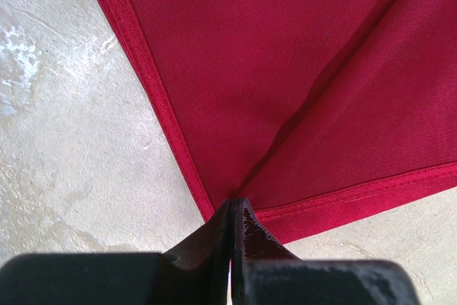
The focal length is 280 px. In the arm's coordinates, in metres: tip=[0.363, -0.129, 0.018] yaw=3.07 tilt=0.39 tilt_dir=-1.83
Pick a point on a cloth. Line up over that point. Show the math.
Cloth: at (336, 104)
Going straight down, the gripper lands at: (236, 196)
Gap right in the picture ~ 0.050 m
Gap up in the picture ~ 0.052 m
Picture right, in the arm's axes = (cos(yaw), sin(yaw)) = (cos(3.07), sin(3.07)) = (-0.997, 0.072)
Picture up, in the arm's axes = (-sin(yaw), cos(yaw)) = (-0.072, -0.997)
Move = gap right * picture right + gap up * picture up = 0.050 * (-0.997, 0.072) + 0.052 * (-0.072, -0.997) = (-0.054, -0.048) m
Target = tip + move = (0.363, -0.129) + (-0.054, -0.048) = (0.309, -0.177) m
Distance to move = sqrt((-0.054)**2 + (-0.048)**2) = 0.072 m
Lined up already (within 0.02 m)? 0.072 >= 0.02, so no
